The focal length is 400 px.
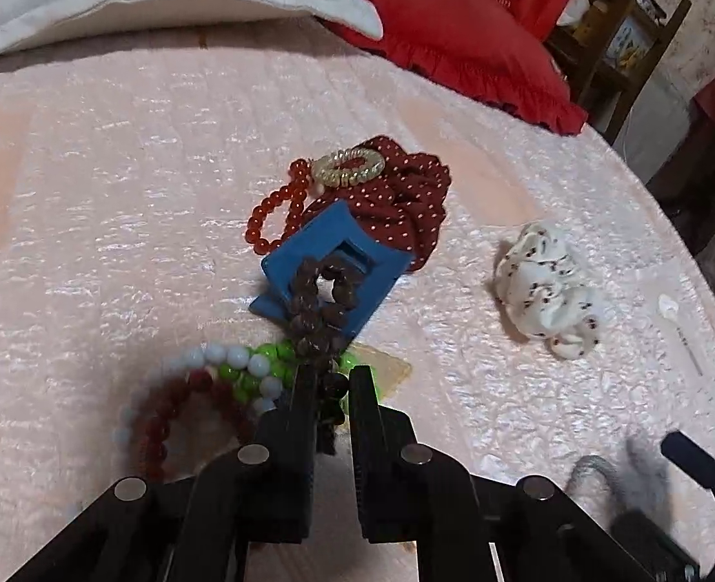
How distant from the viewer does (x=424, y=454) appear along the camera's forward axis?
78mm

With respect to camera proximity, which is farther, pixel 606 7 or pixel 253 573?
pixel 606 7

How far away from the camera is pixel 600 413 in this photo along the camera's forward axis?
0.220m

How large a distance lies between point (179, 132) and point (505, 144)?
0.298m

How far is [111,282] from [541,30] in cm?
114.8

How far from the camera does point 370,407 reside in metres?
0.098

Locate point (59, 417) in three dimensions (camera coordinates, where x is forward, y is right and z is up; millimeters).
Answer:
(119, -117, -51)

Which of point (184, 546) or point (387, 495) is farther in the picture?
point (387, 495)

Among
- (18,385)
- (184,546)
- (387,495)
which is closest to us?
(184,546)

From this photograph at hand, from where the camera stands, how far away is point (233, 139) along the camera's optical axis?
0.754ft

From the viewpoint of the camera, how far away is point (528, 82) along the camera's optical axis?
0.405 m

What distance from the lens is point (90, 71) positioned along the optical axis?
222mm

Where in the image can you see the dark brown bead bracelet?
(318, 296)

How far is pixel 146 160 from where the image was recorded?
19.8 centimetres

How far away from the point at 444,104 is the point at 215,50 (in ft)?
0.725

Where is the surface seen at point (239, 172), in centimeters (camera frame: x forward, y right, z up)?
(21.7, -6.8, 6.9)

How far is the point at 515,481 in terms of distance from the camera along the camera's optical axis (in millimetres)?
175

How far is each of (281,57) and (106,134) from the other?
0.177 m
